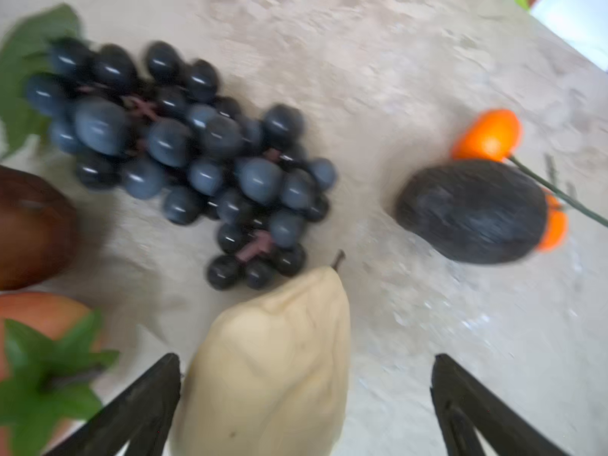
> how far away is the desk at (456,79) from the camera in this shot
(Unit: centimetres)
approximately 21.9 cm
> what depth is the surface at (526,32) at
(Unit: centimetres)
approximately 25.6 cm
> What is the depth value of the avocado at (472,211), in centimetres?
approximately 13.1 cm
